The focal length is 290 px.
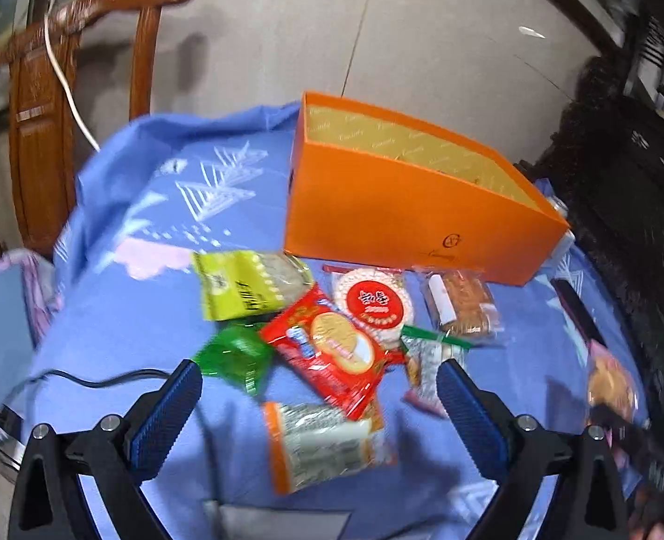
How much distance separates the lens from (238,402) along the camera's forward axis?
16.8cm

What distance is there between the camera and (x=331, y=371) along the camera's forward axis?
0.531 ft

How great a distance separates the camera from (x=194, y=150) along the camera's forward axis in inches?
15.39

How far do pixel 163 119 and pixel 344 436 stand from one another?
1.467ft

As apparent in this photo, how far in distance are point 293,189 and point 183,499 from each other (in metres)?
0.235

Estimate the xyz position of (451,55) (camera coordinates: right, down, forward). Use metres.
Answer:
(0.231, -0.407, 0.395)

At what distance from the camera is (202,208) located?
0.297m

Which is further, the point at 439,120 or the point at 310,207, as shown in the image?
the point at 439,120

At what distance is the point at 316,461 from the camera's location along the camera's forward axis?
0.476 ft

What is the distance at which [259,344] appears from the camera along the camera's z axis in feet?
0.529

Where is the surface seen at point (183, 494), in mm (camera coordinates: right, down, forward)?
(-87, 133, 114)

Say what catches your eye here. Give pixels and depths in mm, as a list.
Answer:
- loose snacks [336,343]: 174 mm

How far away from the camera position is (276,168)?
39.3 cm

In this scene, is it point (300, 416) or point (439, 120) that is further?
point (439, 120)

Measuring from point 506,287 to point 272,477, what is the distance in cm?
34.8

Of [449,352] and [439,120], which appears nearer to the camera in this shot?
[449,352]

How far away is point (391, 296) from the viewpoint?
245 millimetres

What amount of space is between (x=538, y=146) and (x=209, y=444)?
80.6 centimetres
